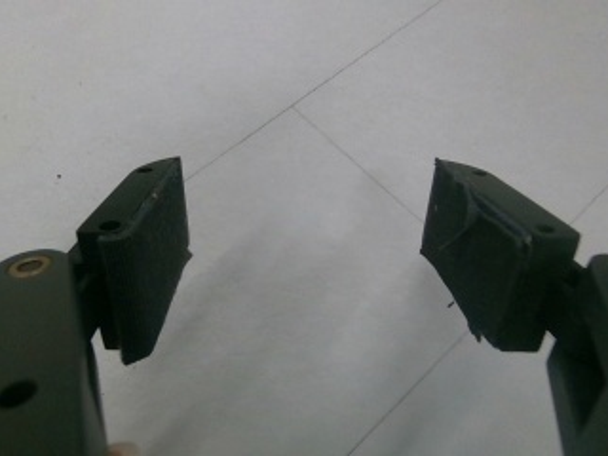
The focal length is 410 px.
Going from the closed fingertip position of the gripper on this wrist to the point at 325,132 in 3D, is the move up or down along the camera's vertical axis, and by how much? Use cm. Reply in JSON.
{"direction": "up", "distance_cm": 2.9}

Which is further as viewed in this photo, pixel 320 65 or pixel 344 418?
pixel 320 65

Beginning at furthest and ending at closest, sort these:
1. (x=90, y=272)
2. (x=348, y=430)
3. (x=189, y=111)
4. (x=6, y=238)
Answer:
(x=189, y=111), (x=6, y=238), (x=348, y=430), (x=90, y=272)

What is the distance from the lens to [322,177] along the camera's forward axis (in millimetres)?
139

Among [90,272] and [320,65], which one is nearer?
[90,272]

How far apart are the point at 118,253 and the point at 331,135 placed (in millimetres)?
95

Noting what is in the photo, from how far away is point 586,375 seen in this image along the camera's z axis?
68mm

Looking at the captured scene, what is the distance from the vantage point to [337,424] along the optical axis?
108mm

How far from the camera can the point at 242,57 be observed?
162 mm

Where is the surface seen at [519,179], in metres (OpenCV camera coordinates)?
(0.070, -0.016, 0.139)

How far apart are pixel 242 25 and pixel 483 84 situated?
0.321ft

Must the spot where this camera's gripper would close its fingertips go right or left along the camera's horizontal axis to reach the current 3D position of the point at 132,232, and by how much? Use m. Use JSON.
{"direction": "left", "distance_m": 0.029}

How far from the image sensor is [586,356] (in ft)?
0.225

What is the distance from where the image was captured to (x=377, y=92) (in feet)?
0.509

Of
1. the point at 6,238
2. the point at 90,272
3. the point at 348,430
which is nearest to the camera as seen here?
the point at 90,272

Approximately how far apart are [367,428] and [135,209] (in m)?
0.080

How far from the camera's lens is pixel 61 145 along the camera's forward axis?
0.143 m

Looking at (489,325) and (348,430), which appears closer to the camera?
(489,325)

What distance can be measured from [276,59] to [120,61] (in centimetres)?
6.2

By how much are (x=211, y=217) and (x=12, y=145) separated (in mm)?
81

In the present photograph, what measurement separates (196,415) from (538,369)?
0.306ft

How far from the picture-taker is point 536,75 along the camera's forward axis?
158 mm

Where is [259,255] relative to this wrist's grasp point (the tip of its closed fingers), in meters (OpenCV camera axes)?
(-0.012, 0.013, 0.020)

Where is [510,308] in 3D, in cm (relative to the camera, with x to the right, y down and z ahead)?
(3.9, 1.5, 8.1)

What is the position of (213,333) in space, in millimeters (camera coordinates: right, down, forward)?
(-26, 30, 117)

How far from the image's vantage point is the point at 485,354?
0.382 feet

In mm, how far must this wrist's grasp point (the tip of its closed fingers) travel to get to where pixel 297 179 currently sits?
33
